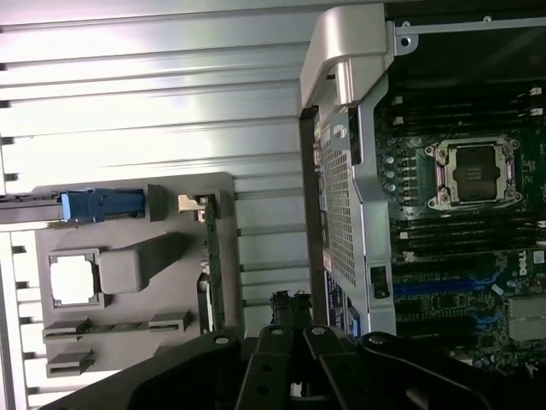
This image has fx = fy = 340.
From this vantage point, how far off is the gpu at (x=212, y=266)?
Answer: 29.4 cm
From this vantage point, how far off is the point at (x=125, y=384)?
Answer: 7.8 cm
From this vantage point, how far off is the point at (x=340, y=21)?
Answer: 20.0 cm
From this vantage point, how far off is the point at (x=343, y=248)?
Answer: 25.9 cm
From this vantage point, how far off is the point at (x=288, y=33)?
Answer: 36.1 cm
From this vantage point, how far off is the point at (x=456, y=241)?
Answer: 35.3 cm
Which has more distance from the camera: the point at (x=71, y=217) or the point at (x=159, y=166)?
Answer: the point at (x=159, y=166)
